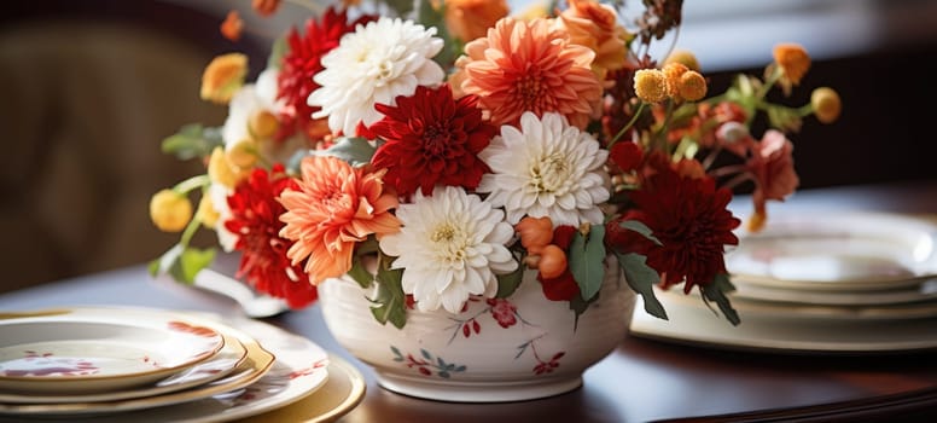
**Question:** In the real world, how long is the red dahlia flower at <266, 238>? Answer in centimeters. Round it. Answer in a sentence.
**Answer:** In the real world, the longest dimension of the red dahlia flower at <266, 238> is about 11 centimeters.

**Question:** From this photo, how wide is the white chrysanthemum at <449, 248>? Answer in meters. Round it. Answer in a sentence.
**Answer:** Side to side, the width of the white chrysanthemum at <449, 248> is about 0.09 meters.

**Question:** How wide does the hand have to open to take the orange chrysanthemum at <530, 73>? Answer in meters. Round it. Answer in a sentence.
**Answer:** The width of the orange chrysanthemum at <530, 73> is 0.10 meters.

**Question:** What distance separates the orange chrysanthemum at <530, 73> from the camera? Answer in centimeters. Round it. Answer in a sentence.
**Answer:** From the viewpoint of this photo, the orange chrysanthemum at <530, 73> is 134 centimeters away.

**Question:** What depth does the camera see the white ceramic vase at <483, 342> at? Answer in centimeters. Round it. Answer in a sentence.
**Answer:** Seen from the camera, the white ceramic vase at <483, 342> lies at a depth of 137 centimeters.

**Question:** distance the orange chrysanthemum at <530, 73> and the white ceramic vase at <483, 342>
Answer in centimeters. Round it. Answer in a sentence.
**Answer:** The real-world distance between the orange chrysanthemum at <530, 73> and the white ceramic vase at <483, 342> is approximately 20 centimeters.

